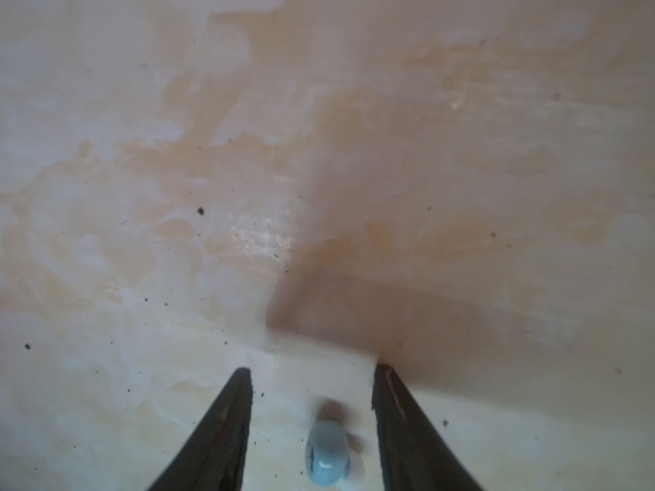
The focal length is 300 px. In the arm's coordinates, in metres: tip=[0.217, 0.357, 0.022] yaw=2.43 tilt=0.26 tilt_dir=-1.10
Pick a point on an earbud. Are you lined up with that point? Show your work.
Earbud: at (327, 456)
Going straight down, the gripper lands at: (317, 362)
Gap right in the image ≈ 0.007 m
Gap up in the image ≈ -0.026 m
Image right, in the arm's axes = (cos(yaw), sin(yaw)) = (cos(2.43), sin(2.43)) = (-0.757, 0.653)
Image up, in the arm's axes = (-sin(yaw), cos(yaw)) = (-0.653, -0.757)
Move = gap right · image right + gap up · image up = 0.007 · (-0.757, 0.653) + (-0.026) · (-0.653, -0.757) = (0.012, 0.024) m
New position = tip + move = (0.217, 0.357) + (0.012, 0.024) = (0.229, 0.381) m
Length of the move = √(0.012² + 0.024²) = 0.027 m
Lined up (within 0.02 m)? 0.027 ≥ 0.02, so no
